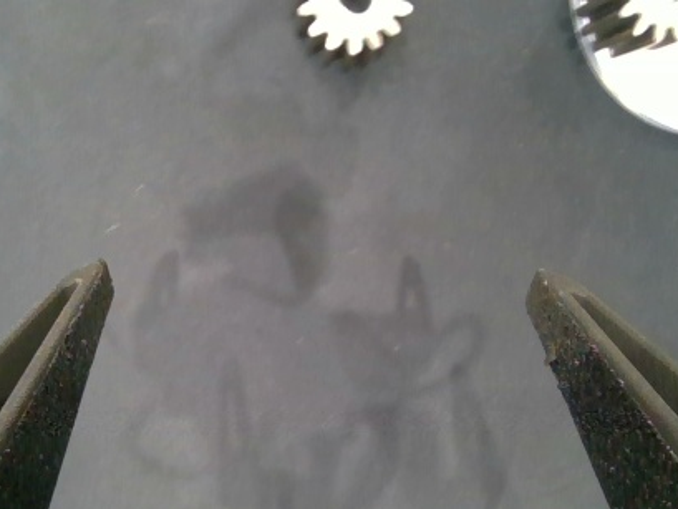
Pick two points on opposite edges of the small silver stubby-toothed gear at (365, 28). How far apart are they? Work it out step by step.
Physical span ≈ 3.4 cm
Edges: (309, 28), (400, 28)
Apparent span = 400 - 309 = 91 px
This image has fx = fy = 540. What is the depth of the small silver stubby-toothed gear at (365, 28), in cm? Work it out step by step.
Distance from the camera = focal length × physical span / apparent span = 540 × 3.4 / 91 = 20.2 cm
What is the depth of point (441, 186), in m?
0.23
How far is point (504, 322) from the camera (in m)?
0.25
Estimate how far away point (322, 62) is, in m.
0.22
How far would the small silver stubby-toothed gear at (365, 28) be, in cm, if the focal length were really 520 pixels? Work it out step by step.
Distance from the camera = focal length × physical span / apparent span = 520 × 3.4 / 91 = 19.4 cm
